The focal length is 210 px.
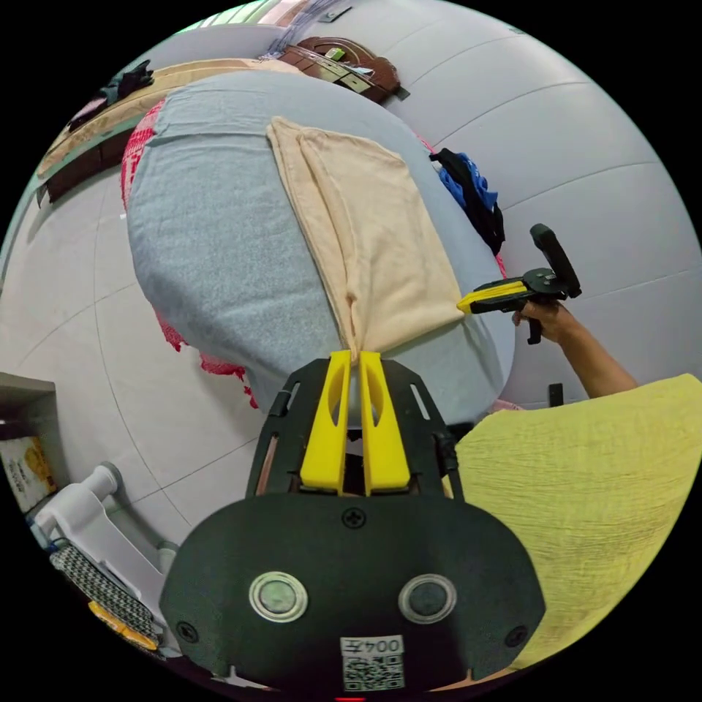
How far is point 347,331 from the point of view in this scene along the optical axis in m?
0.26

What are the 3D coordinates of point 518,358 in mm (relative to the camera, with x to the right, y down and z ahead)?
(1377, 1, 1421)

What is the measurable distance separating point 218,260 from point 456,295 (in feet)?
1.71

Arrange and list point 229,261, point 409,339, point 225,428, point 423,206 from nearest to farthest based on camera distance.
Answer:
point 229,261
point 409,339
point 423,206
point 225,428

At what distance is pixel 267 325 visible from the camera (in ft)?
0.72

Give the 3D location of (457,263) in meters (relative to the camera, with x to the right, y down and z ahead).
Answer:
(0.323, -0.300, 0.568)

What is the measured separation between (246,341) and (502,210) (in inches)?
71.92

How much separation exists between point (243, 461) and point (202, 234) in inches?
52.44

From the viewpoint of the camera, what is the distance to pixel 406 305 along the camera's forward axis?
33.3 centimetres

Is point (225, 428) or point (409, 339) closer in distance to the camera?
point (409, 339)

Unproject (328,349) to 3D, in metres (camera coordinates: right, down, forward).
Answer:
(-0.034, -0.012, 0.261)

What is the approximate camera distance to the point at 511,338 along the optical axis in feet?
2.69

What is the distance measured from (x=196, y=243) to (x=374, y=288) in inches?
9.79

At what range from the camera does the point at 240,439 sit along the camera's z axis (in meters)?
1.12

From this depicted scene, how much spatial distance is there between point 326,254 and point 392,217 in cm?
21.9

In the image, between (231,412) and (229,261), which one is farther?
(231,412)

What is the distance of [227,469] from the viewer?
3.410ft

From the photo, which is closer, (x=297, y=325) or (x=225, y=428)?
(x=297, y=325)

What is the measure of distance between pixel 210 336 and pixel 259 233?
0.15 m

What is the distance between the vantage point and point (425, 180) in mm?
617

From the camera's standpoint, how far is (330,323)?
10.66 inches

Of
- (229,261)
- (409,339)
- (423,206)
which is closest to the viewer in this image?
(229,261)

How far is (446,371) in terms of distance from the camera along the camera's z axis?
0.42 m
